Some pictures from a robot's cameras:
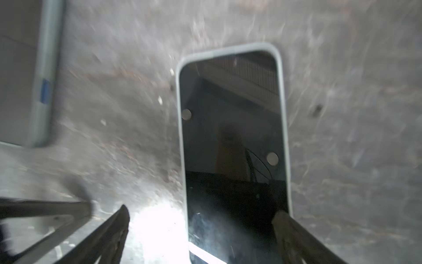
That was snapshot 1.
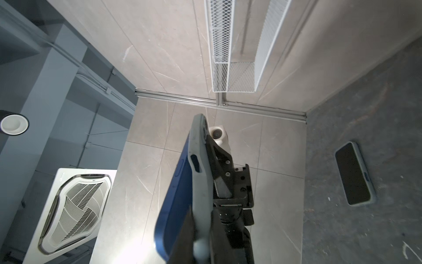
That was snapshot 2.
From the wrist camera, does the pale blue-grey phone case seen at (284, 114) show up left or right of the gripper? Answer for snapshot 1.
right
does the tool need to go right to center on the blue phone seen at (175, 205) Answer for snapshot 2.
No.
